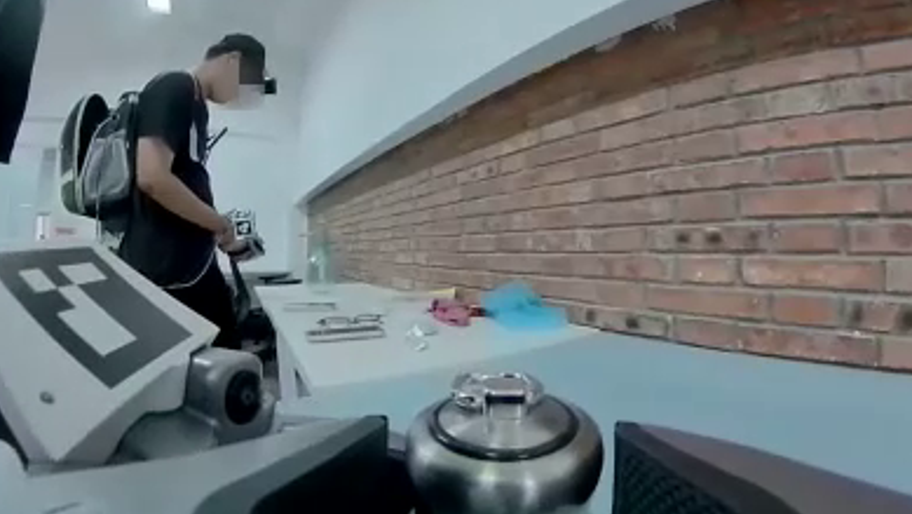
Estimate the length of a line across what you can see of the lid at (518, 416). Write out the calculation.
Physical size: about 3.5 cm
Opposite edges: (432, 416), (575, 416)
Apparent size = 575 - 432 = 143 px
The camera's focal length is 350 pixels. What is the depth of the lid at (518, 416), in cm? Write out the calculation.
Distance from the camera = focal length * physical size / apparent size = 350 * 3.5 / 143 = 8.6 cm
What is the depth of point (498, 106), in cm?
102.5
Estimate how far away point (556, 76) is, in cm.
84.2
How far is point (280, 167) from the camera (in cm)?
321.9
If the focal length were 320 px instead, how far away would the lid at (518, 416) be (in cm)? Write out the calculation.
Distance from the camera = focal length * physical size / apparent size = 320 * 3.5 / 143 = 7.8 cm
